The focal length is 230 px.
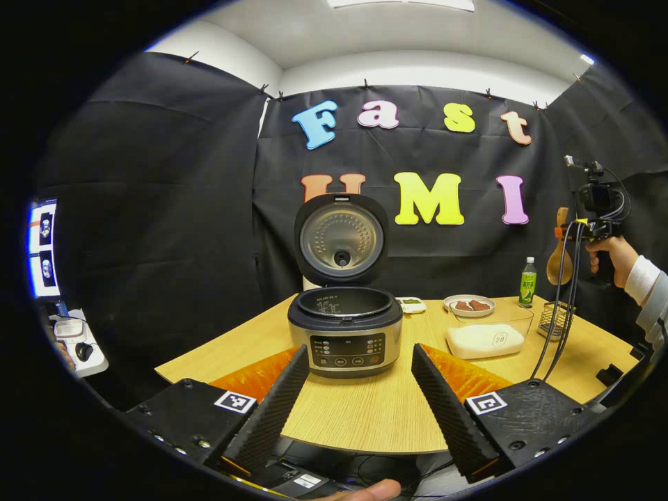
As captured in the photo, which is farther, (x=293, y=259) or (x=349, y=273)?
(x=293, y=259)

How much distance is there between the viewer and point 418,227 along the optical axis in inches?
36.59

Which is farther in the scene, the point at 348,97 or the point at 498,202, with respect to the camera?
the point at 348,97

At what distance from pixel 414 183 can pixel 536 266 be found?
0.763 m

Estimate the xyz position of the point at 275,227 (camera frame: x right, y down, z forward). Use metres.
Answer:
(-0.286, -0.123, 1.043)

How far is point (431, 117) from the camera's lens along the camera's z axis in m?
0.864

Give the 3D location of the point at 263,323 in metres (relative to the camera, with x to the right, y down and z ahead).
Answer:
(-0.218, 0.244, 0.608)

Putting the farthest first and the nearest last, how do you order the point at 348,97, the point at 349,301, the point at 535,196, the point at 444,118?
the point at 348,97, the point at 444,118, the point at 535,196, the point at 349,301

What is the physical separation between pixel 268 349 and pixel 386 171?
3.058 feet

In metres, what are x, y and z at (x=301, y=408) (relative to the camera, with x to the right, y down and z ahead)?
(-0.063, 0.272, 0.256)

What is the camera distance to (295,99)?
1.025m

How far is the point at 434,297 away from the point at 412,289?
0.118 meters

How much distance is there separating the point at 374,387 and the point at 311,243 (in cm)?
36.7

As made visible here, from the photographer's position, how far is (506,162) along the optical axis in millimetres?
769

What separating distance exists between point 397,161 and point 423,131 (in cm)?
24.1

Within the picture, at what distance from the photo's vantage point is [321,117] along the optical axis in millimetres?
1011

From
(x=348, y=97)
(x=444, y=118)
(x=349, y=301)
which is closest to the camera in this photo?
(x=349, y=301)

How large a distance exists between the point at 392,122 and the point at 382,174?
1.120 ft

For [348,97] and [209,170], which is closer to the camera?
[209,170]

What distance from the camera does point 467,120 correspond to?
0.809 m

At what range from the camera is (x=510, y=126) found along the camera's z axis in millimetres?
707

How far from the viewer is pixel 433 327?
0.548 m

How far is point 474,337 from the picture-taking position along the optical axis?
1.232 ft
